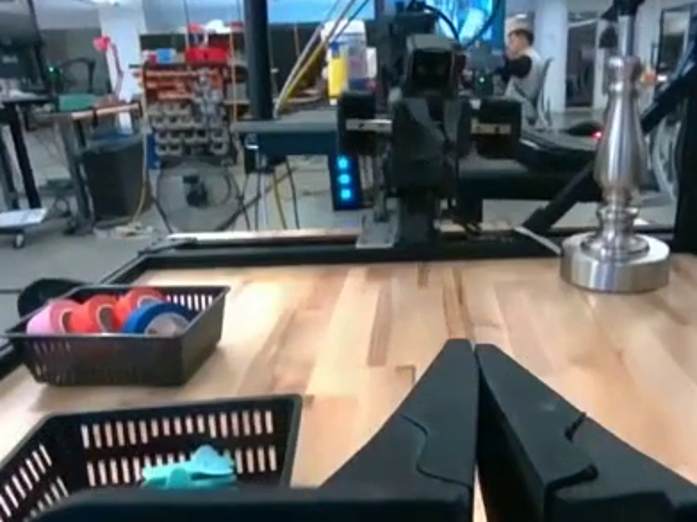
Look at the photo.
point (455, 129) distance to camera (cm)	56
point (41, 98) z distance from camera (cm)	321
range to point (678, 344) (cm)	38
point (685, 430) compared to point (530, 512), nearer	point (530, 512)
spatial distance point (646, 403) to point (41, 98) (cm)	351
